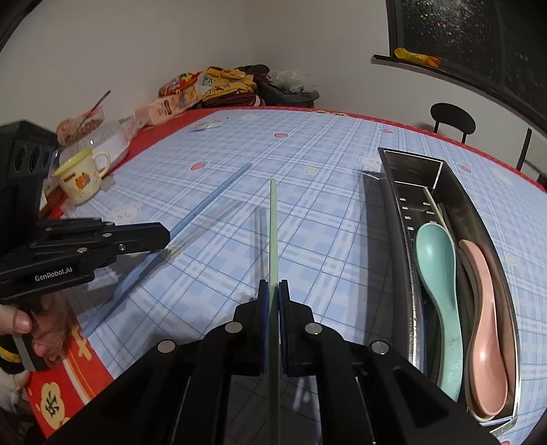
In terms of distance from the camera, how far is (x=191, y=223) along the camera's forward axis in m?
0.221

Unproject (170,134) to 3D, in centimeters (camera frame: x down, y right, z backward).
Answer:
(-24.1, -27.9, -50.8)

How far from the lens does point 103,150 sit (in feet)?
1.131

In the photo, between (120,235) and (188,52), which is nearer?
(120,235)

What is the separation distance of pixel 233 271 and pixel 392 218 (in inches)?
5.61

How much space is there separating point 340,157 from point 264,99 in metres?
0.831

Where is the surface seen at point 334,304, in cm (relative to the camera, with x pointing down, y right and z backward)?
(5.8, 4.3, -14.2)

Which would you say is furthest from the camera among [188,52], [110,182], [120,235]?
[188,52]

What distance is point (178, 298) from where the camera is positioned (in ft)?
0.509

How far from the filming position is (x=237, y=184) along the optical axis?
26.9cm

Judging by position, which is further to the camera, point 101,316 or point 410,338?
point 101,316

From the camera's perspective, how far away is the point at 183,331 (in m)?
0.134

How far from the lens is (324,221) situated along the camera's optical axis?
0.674 feet

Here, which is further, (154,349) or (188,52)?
(188,52)

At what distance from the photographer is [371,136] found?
362 mm

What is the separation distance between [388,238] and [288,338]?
14.7 cm

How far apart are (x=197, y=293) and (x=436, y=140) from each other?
0.538 meters

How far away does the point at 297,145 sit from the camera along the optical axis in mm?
343

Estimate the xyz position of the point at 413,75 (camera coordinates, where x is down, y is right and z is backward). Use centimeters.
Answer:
(-78.3, 73.8, -76.6)

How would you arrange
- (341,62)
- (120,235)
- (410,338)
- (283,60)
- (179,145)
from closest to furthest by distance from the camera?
1. (410,338)
2. (120,235)
3. (179,145)
4. (341,62)
5. (283,60)

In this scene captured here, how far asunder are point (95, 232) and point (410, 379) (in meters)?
0.207

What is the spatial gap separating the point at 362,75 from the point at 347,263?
1.207 meters

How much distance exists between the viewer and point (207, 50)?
2.698 ft
